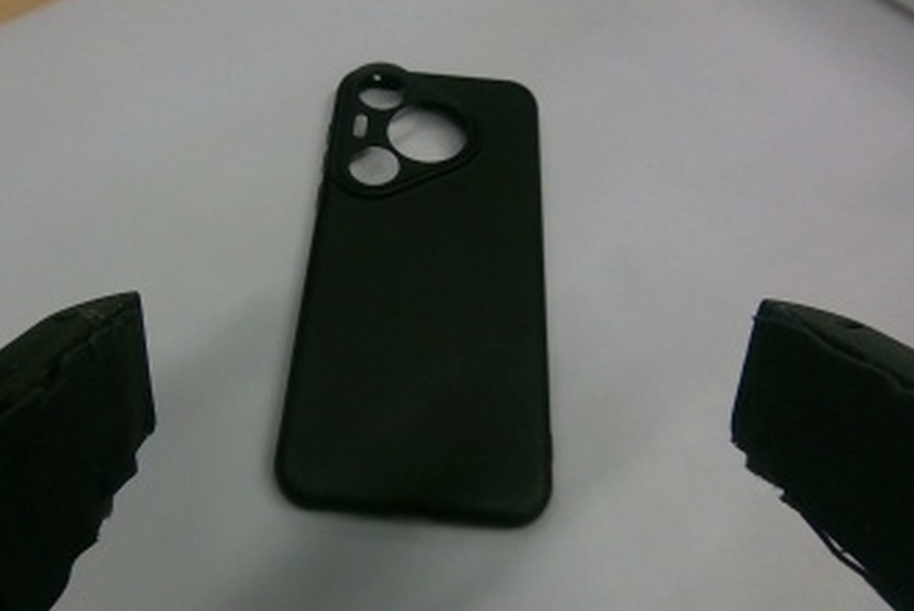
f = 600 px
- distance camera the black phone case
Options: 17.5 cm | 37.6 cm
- 17.5 cm
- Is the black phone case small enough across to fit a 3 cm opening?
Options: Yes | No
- No
